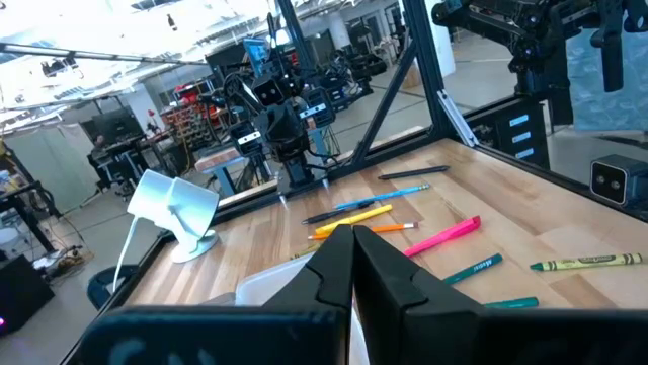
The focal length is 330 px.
Which is closer to the camera if you compare point 614,124 and point 522,118?
Answer:
point 522,118
Which of these is closer to the viewer: point 27,341 or point 259,265?
Answer:
point 259,265
how far point 27,341 from point 614,124
(Unit: cm) Leave out the unit.
Answer:
432.2
need distance point 522,118 to point 259,265
(Unit: cm) Leave out the unit.
Answer:
69.2
Work out how far point 378,120 is from the camera's viewpoint. (Unit: cm) Leave out the unit.
Answer:
74.9
Say whether point 275,310 sits closer to the lens than point 314,16 does. Reply YES or NO.
Answer:
YES.
